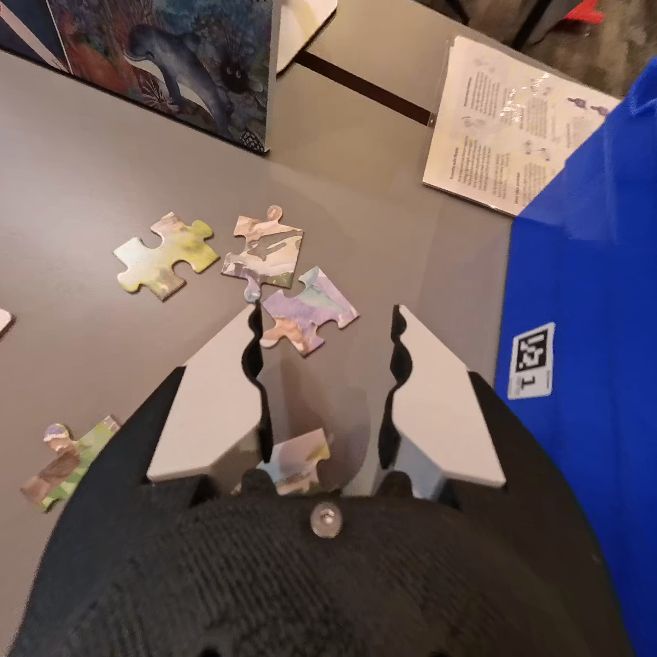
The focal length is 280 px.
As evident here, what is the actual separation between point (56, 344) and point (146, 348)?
0.045m

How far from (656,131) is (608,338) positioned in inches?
3.73

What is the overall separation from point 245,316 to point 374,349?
91 mm

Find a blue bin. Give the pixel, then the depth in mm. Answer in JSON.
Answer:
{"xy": [586, 284], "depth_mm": 132}

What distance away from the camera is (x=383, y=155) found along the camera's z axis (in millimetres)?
230

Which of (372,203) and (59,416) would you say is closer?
(59,416)

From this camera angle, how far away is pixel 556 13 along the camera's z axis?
1.300 m

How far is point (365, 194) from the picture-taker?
215 millimetres

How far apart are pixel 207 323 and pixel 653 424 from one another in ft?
0.647

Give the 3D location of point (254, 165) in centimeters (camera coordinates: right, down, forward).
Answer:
(-5.6, -12.3, 20.8)

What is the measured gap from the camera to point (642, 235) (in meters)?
0.111

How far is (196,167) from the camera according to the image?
0.654 ft

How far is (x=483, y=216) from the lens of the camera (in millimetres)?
226

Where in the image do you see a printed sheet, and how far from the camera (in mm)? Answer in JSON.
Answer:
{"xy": [498, 124], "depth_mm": 262}

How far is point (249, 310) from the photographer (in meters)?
0.121

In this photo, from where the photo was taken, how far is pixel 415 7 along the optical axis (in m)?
0.304

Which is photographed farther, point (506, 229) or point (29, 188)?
point (506, 229)

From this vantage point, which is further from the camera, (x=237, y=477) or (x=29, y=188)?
(x=29, y=188)

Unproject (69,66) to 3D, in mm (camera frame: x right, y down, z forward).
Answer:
(-188, -190, 200)
